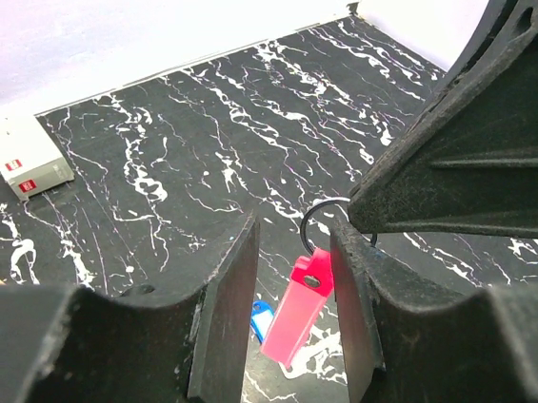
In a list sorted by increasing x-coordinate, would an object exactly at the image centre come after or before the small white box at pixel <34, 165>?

after

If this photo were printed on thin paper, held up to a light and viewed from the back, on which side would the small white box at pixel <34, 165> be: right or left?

right

